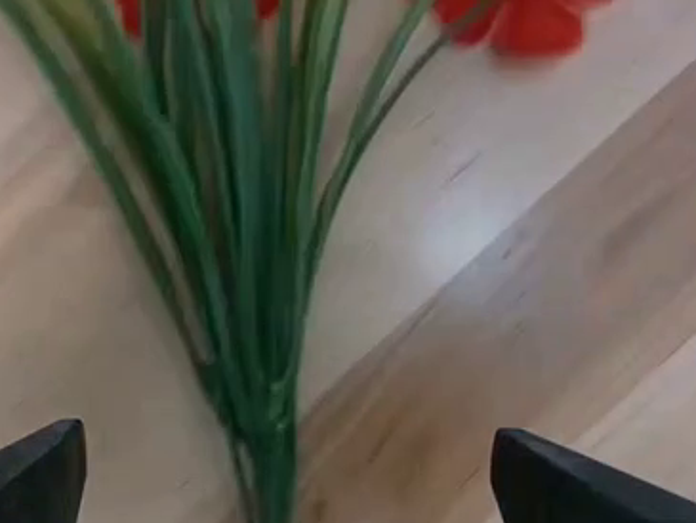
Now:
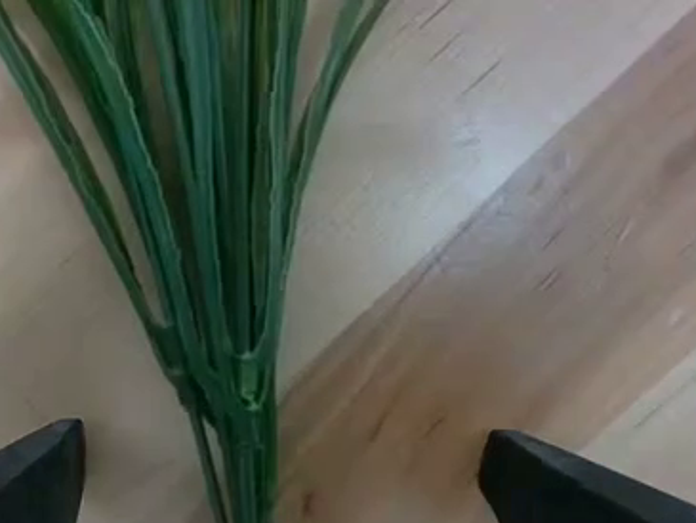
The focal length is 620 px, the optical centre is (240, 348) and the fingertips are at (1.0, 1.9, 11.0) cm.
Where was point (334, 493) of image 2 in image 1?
[341, 502]
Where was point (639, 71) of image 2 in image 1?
[583, 170]
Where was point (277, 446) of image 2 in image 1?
[296, 462]
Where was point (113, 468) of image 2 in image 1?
[156, 478]
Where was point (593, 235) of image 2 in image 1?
[554, 294]
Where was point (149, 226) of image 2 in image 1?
[200, 277]
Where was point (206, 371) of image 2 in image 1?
[242, 397]
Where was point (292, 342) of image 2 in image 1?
[309, 377]
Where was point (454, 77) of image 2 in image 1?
[440, 168]
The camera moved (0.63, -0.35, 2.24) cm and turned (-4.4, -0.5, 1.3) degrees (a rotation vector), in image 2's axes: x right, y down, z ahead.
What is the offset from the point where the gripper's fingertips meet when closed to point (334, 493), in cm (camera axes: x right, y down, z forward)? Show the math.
Match in image 1: (341, 502)
Lens distortion: small
Without the rotation = (341, 502) rotated by (4.4, 0.5, -1.3) degrees = (348, 450)
Shift in y = 450 − 493 = -43 px
Pixels from centre = 450 − 348 = 102 px
Depth = (focal length × move down − pixels from centre × move ahead) / shift = (620 × (-0.35) − 102 × 2.24) / (-43) = (-217 − 228.48) / (-43) = -445.48 / (-43) = 10.4 cm
Right of the camera = (x − centre x) × depth / focal length = (334 − 240) × 10.4 / 620 = 1.6 cm
Down from the camera = (y − centre y) × depth / focal length = (493 − 348) × 10.4 / 620 = 2.4 cm
Offset = (right, down, depth) − fingertips = (1.6, 2.4, 10.4) − (1.0, 1.9, 11.0) = (0.6, 0.5, -0.6) cm
Between the fingers? yes
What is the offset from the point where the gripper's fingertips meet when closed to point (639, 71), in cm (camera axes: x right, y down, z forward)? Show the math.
Match in image 1: (583, 170)
Lens distortion: small
Without the rotation = (583, 170) rotated by (4.4, 0.5, -1.3) degrees = (594, 108)
Shift in x = 594 − 639 = -45 px
Pixels from centre = 594 − 240 = 354 px
Depth = (focal length × move right − pixels from centre × move ahead) / shift = (620 × 0.63 − 354 × 2.24) / (-45) = (390.6 − 792.96) / (-45) = -402.36 / (-45) = 8.9 cm
Right of the camera = (x − centre x) × depth / focal length = (639 − 240) × 8.9 / 620 = 5.7 cm
Down from the camera = (y − centre y) × depth / focal length = (71 − 348) × 8.9 / 620 = -4.0 cm
Offset = (right, down, depth) − fingertips = (5.7, -4.0, 8.9) − (1.0, 1.9, 11.0) = (4.7, -5.9, -2.1) cm
Between the fingers? no
